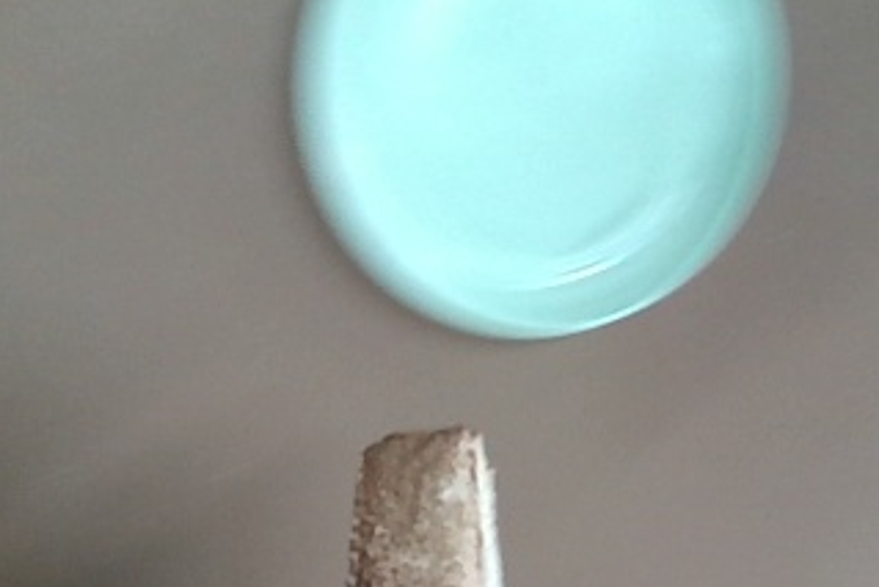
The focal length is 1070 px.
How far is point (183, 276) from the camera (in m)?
0.436
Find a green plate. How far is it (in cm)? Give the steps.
Position in the image: (541, 62)
Edge pixels: (296, 79), (786, 79)
Span in the image = 786 - 296 = 490 px
Physical span ≈ 21.5 cm
Depth = focal length * physical span / span in the image = 1070 * 21.5 / 490 = 46.9 cm
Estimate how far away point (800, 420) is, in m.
0.551
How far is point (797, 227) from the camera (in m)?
0.517
